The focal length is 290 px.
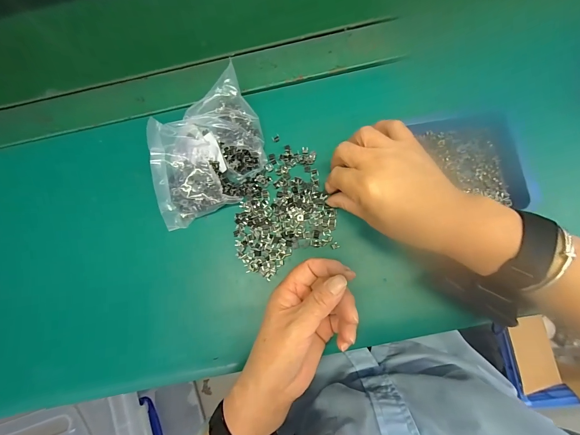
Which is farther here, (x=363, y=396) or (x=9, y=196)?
(x=9, y=196)

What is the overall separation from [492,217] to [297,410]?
309mm

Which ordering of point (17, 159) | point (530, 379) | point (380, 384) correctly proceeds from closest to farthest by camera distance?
point (380, 384) < point (17, 159) < point (530, 379)

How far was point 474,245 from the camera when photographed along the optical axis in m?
0.220

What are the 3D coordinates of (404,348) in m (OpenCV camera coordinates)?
(0.159, 0.183, 0.399)

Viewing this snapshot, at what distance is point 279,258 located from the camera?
305mm

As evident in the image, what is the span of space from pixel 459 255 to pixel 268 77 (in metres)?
0.276

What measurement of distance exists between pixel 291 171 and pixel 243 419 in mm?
237

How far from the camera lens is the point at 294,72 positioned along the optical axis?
0.336m

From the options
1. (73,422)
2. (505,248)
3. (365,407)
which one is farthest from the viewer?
(73,422)

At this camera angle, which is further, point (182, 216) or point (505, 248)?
point (182, 216)

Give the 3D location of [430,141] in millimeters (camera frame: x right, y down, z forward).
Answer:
(154, -83, 314)

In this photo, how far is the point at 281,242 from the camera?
30.8 cm

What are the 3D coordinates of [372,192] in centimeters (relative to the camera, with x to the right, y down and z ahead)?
(6.7, -2.0, 23.3)

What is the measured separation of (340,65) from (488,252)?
25.8 centimetres

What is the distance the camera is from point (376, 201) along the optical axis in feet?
0.767

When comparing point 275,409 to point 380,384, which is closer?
point 275,409

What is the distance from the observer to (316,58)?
337mm

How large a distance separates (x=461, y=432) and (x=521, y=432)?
0.039 meters

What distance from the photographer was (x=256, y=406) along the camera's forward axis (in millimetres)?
232

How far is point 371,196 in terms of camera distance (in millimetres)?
234

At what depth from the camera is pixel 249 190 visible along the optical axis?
318 mm

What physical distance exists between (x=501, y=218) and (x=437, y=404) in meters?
0.173
